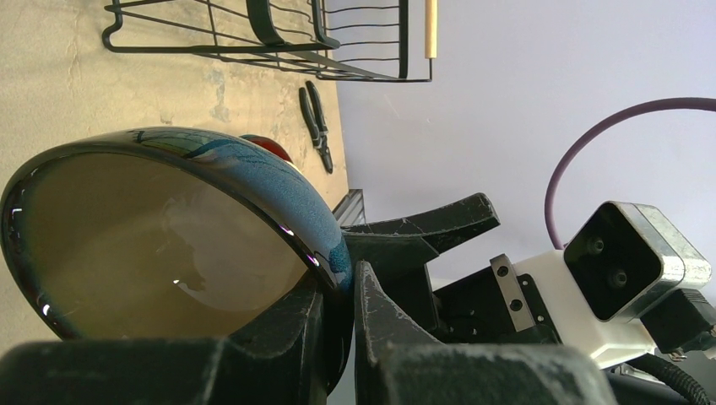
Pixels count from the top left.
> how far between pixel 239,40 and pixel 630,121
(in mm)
About 661mm.
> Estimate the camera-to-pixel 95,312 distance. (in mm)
About 150mm.
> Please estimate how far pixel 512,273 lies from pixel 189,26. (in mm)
About 363mm.
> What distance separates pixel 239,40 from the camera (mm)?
About 396mm.
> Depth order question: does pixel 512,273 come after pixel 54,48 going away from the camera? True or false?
False.
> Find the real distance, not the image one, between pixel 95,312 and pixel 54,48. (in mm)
About 202mm.
